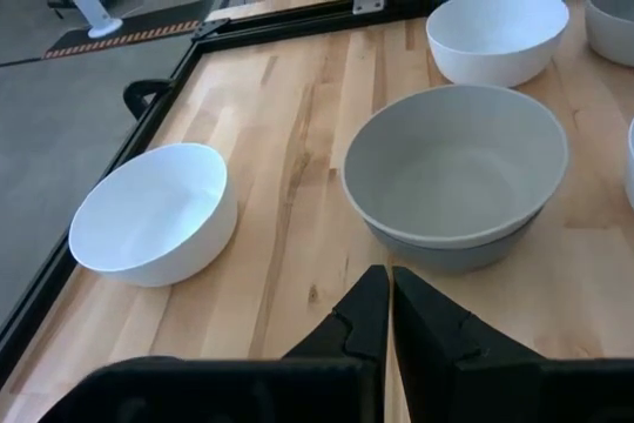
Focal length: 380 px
To reach the dark grey bowl at (439, 260), the hand has to go right.
The white bowl at (153, 225) sits 38.9 cm from the gripper's fingertips.
The forward distance from the fingertips along the gripper's axis to the dark grey bowl at (439, 260) is 16.6 cm.
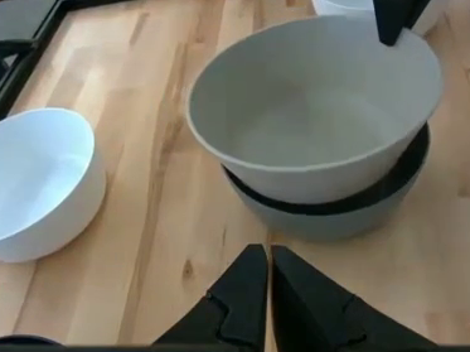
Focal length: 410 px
To reach the white bowl at (17, 192), the hand has to go left.
The dark grey bowl at (335, 220) sits 18.1 cm from the gripper's fingertips.
The forward distance from the fingertips along the gripper's axis to the white bowl at (17, 192) is 29.9 cm.
